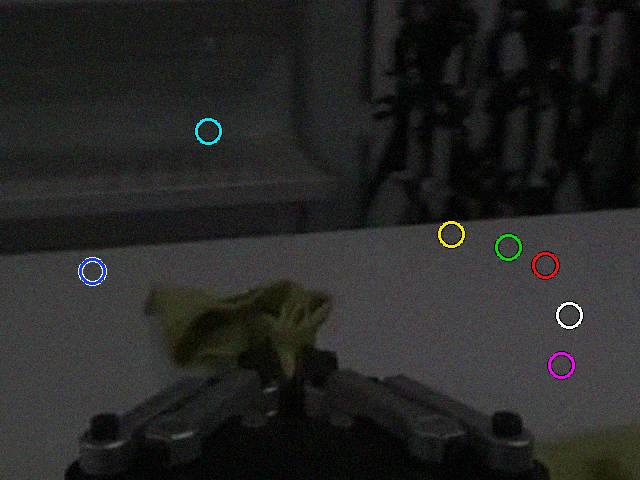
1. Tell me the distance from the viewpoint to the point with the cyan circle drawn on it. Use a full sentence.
The range from the camera to the point with the cyan circle drawn on it is 1428mm.
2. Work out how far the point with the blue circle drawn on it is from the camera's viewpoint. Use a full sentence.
The point with the blue circle drawn on it sits 579mm from the camera.
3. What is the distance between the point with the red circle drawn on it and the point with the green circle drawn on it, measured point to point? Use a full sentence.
The estimated distance from the point with the green circle drawn on it to the point with the red circle drawn on it is 54mm.
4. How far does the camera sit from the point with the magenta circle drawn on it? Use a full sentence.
The point with the magenta circle drawn on it sits 452mm from the camera.
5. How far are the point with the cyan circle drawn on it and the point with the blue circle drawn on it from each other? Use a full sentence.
The real-world distance between the point with the cyan circle drawn on it and the point with the blue circle drawn on it is approximately 899mm.
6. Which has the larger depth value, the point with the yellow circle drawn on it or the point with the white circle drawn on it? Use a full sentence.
Of the pair the point with the yellow circle drawn on it and the point with the white circle drawn on it, the one farther out is the point with the yellow circle drawn on it.
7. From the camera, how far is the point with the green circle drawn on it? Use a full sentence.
In camera coordinates, the point with the green circle drawn on it has a depth of 668mm.
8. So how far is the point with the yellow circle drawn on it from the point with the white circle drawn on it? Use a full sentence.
The 3D distance between the point with the yellow circle drawn on it and the point with the white circle drawn on it comes to 198mm.
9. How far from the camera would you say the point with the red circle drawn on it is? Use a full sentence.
The point with the red circle drawn on it lies at roughly 622mm from the camera.
